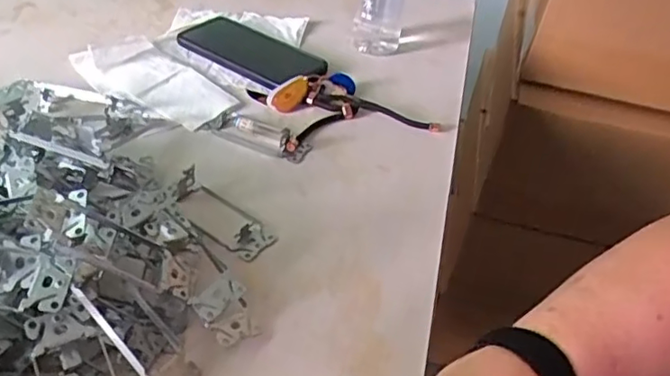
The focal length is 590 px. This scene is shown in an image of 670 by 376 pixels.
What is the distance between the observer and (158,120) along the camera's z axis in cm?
54.2

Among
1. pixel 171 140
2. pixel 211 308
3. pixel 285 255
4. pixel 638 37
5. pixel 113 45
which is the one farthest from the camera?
pixel 638 37

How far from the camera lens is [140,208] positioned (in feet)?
1.310

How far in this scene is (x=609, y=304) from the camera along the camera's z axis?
13.22 inches

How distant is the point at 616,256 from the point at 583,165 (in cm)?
49.5

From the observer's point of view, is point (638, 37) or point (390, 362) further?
point (638, 37)

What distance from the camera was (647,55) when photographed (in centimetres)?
70.9

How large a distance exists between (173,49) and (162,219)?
0.294 meters

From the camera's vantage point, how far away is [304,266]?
430mm

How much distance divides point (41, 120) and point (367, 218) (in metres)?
0.300

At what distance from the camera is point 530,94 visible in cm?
78.1

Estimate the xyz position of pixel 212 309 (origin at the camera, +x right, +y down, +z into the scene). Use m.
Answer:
(-0.077, 0.077, 0.368)

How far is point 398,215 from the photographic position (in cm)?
48.4

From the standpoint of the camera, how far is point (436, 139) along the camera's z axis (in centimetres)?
56.2

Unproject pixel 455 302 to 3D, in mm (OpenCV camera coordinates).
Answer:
(208, 199, 1018)

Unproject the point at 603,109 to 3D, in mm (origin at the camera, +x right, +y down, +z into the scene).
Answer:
(349, -102, 770)

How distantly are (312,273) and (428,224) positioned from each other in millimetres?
113

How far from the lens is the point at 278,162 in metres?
0.517

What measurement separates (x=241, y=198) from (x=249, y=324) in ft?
0.420

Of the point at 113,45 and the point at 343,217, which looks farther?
the point at 113,45

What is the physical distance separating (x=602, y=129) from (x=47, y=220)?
0.692m

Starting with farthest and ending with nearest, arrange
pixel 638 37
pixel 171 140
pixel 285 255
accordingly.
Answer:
pixel 638 37 → pixel 171 140 → pixel 285 255

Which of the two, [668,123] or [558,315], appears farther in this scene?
[668,123]
